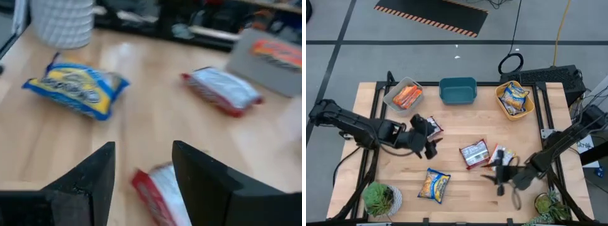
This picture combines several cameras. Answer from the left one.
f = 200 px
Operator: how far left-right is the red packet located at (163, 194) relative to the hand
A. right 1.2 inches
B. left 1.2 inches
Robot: A.
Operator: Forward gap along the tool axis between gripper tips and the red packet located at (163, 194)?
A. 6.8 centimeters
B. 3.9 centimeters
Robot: A.
